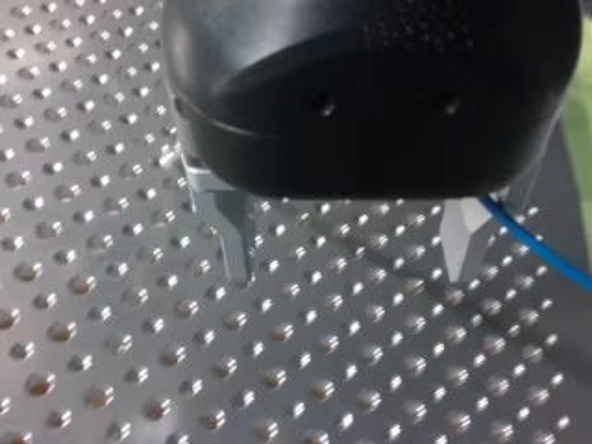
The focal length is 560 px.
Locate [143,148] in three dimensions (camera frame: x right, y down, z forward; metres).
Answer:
(-0.071, -0.034, 0.265)

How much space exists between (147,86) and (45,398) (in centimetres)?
16.1

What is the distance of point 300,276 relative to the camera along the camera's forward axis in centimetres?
25.0

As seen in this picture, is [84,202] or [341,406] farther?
[84,202]

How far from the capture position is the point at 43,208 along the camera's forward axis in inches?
9.22

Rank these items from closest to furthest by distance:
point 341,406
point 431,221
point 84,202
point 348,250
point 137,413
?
point 137,413 < point 341,406 < point 84,202 < point 348,250 < point 431,221

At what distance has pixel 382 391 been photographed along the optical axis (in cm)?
22.9

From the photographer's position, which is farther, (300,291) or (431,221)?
(431,221)

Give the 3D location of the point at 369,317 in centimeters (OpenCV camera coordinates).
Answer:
(3.3, 4.3, 25.0)

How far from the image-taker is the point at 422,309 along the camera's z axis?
25.7cm

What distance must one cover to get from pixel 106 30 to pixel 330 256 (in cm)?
17.0

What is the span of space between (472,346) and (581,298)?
79 mm

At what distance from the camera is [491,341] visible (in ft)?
0.846

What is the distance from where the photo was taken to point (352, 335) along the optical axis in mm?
240

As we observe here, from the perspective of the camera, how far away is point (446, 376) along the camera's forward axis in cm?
24.1

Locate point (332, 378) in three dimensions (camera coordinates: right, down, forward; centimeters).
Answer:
(1.5, 6.3, 22.6)

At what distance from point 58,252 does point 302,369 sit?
0.107 meters

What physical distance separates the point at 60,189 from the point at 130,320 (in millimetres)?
68

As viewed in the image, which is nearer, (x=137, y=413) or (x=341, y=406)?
(x=137, y=413)

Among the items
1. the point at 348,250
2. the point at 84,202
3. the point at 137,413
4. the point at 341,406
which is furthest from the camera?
the point at 348,250

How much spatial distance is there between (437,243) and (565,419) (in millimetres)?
98

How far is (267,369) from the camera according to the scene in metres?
0.221

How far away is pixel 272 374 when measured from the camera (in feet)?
0.721
